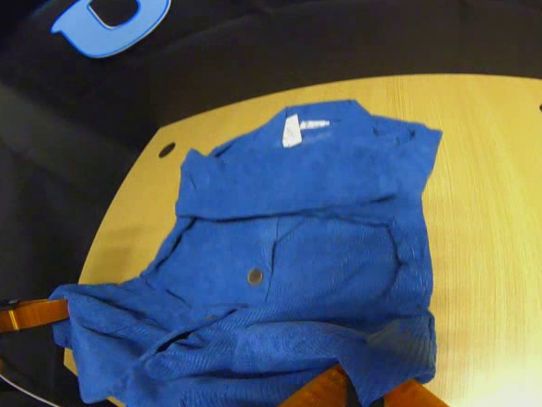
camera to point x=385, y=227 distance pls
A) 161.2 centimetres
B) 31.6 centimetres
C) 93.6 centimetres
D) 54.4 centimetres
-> B
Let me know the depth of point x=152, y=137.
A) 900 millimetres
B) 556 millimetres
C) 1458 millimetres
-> A
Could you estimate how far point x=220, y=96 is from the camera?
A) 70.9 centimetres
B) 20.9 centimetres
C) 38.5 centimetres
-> A
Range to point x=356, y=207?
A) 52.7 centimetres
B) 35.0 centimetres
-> B
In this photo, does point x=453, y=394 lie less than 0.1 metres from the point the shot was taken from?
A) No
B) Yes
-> A
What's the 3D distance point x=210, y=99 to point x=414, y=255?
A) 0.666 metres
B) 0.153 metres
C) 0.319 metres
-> A
